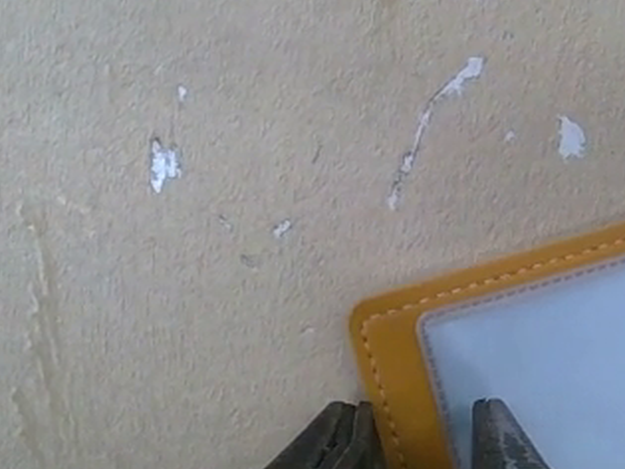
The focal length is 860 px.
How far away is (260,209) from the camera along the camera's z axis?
15.3cm

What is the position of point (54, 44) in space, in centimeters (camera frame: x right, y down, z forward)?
(-4.2, -3.1, 15.4)

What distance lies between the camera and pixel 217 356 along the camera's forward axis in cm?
15.5

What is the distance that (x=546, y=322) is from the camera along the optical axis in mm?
147

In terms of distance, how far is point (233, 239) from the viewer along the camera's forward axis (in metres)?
0.153

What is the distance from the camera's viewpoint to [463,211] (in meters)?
0.150

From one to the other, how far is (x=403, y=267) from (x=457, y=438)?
32mm

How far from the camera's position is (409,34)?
14.9 cm

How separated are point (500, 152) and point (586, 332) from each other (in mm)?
36

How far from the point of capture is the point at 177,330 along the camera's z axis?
6.10 inches

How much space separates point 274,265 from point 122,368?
0.106 feet

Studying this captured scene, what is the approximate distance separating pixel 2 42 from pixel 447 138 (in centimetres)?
7.6

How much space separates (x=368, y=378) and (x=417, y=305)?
0.016 m

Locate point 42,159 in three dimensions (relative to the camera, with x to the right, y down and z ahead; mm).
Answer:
(-44, -12, 155)

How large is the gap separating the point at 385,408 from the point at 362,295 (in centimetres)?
2.1

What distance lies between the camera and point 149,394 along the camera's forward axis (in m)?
0.156

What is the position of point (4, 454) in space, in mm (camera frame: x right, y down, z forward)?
(-53, 39, 159)

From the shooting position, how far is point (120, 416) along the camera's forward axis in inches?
6.17
